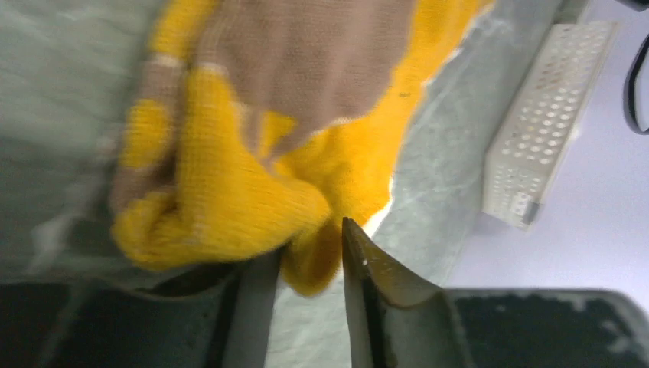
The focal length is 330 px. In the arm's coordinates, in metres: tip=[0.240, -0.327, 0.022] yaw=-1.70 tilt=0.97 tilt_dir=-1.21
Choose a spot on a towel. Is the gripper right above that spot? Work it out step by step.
Towel: pixel (278, 100)
Where the gripper would land: (310, 224)
Error right in the image ≈ -0.017 m
Error up in the image ≈ 0.059 m
Image right, in the arm's axes = (cos(yaw), sin(yaw)) = (cos(-1.70), sin(-1.70)) = (-0.129, -0.992)
Image up, in the arm's axes = (-sin(yaw), cos(yaw)) = (0.992, -0.129)
Move = error right * image right + error up * image up = -0.017 * (-0.129, -0.992) + 0.059 * (0.992, -0.129) = (0.061, 0.009) m
New position = tip + move = (0.240, -0.327) + (0.061, 0.009) = (0.301, -0.318) m
Distance to move = sqrt(0.061^2 + 0.009^2) = 0.062 m
Lined up (within 0.02 m)? 0.062 >= 0.02, so no
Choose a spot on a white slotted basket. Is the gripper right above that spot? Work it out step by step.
White slotted basket: pixel (537, 133)
Where the gripper would land: (310, 224)
Error right in the image ≈ 0.409 m
Error up in the image ≈ -0.055 m (measured in the arm's xy plane; from this camera angle, the point appears above the landing spot)
Image right, in the arm's axes = (cos(yaw), sin(yaw)) = (cos(-1.70), sin(-1.70)) = (-0.129, -0.992)
Image up, in the arm's axes = (-sin(yaw), cos(yaw)) = (0.992, -0.129)
Move = error right * image right + error up * image up = 0.409 * (-0.129, -0.992) + (-0.055) * (0.992, -0.129) = (-0.107, -0.399) m
New position = tip + move = (0.240, -0.327) + (-0.107, -0.399) = (0.133, -0.726) m
Distance to move = sqrt((-0.107)^2 + (-0.399)^2) = 0.413 m
Lined up (within 0.02 m)? 0.413 >= 0.02, so no
